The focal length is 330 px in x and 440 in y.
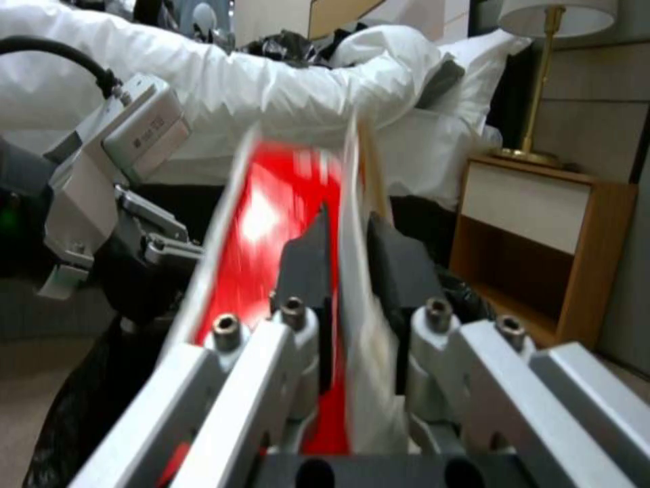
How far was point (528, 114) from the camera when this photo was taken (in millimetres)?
1182

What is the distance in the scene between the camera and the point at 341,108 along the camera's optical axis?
820 mm

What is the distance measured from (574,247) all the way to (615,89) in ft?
1.495

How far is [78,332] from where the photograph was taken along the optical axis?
77.5cm

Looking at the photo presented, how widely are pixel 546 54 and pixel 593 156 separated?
0.297 metres

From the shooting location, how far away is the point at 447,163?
1070 millimetres

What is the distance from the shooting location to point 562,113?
1122 mm

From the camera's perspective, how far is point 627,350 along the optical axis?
1.015m

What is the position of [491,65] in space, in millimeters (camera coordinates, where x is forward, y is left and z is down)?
(1167, -600, -477)

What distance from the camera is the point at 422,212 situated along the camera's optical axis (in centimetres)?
112.3

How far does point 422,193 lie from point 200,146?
26.33 inches

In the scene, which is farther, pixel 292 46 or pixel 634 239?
pixel 292 46

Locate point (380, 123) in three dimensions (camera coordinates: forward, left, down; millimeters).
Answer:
(904, -155, -246)

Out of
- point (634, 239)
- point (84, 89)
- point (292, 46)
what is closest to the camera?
point (84, 89)

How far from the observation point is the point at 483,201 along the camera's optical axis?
107.2 centimetres

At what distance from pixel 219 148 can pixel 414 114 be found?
0.596m

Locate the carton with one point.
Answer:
[284, 223]

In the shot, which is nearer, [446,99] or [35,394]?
[35,394]
